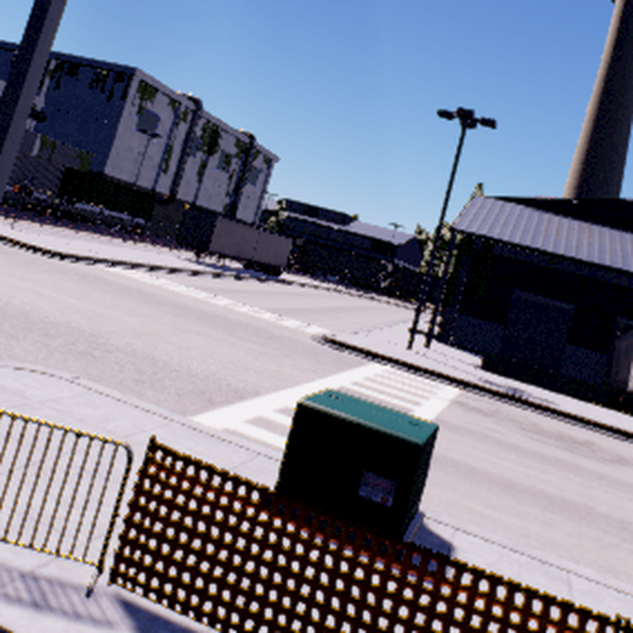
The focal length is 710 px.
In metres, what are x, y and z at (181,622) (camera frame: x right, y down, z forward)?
(-0.90, 1.95, 5.30)

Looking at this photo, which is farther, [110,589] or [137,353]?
[137,353]

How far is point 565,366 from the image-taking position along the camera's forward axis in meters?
36.5

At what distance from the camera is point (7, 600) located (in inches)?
195

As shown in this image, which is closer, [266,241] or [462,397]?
[462,397]

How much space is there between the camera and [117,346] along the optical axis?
15137 millimetres

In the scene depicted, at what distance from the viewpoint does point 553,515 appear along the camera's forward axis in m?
11.8

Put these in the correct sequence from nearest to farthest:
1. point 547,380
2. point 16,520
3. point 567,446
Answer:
point 16,520
point 567,446
point 547,380

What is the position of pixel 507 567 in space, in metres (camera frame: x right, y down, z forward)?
(2.00, 2.49, 8.16)

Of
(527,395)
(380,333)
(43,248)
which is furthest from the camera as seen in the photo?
(380,333)

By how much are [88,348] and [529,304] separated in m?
27.6

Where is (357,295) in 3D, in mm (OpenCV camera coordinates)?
(4346, -2822, 75562)

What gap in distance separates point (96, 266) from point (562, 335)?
22.8m

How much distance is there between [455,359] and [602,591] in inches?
894

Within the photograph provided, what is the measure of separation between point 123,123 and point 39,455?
65.6m

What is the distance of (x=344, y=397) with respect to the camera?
8.53 m

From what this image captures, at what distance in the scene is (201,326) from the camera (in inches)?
848

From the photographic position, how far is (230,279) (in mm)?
46446

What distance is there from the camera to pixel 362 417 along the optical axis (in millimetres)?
7744

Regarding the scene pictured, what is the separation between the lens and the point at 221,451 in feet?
30.4

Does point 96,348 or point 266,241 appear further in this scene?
point 266,241

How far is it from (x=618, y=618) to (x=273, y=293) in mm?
40754

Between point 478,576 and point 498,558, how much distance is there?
3.75 meters
